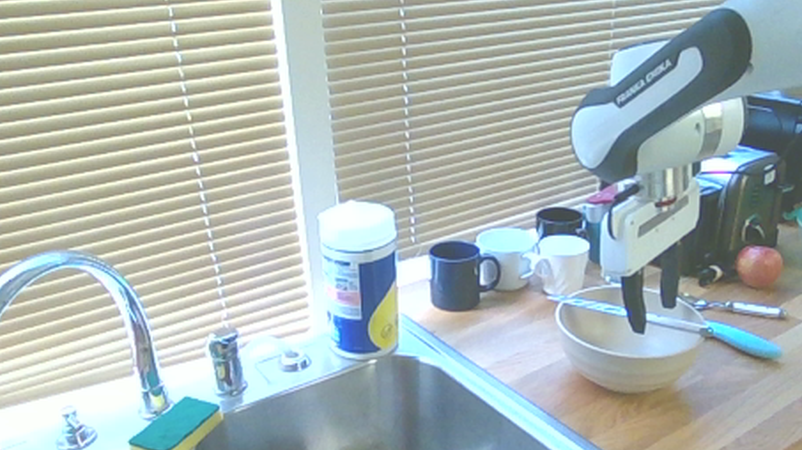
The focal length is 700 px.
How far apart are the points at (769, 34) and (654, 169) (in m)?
0.217
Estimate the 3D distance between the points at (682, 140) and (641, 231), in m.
0.153
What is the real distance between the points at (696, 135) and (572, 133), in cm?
12.0
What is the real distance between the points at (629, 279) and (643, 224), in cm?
7.0
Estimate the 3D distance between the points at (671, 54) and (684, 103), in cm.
4.3
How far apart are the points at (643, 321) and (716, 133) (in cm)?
26.4
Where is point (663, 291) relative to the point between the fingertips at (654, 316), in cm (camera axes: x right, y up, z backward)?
2.1, 3.1, -2.3
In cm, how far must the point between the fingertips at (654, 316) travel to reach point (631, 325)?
5.0
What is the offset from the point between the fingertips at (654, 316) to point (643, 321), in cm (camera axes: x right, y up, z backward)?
-3.0, -0.3, 4.4
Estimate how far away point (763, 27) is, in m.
0.527
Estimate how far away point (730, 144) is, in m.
0.723
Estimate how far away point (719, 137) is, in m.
0.713
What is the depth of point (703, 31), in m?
0.558
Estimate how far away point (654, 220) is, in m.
0.851
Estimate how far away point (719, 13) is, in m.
0.551
